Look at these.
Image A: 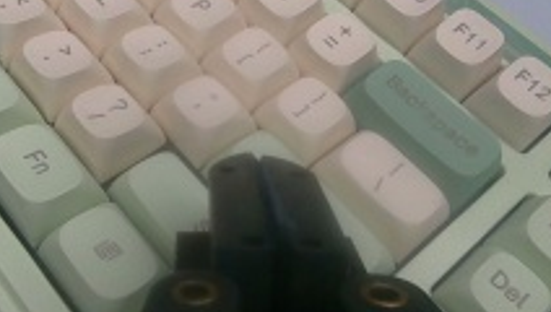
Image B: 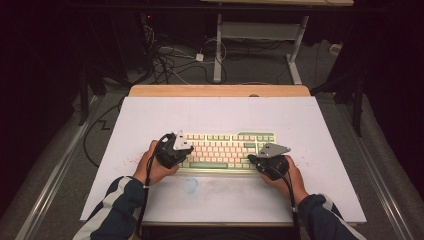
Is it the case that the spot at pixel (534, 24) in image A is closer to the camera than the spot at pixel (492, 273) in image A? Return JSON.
{"estimate": false}
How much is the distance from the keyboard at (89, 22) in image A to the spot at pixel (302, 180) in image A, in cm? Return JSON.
{"estimate_cm": 6.9}
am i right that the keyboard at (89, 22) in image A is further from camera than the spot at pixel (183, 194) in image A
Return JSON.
{"estimate": true}
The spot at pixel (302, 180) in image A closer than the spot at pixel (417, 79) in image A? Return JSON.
{"estimate": true}
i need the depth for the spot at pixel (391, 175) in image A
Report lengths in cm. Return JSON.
{"estimate_cm": 12.2}
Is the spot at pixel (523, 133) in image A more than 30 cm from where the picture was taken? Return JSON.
{"estimate": false}
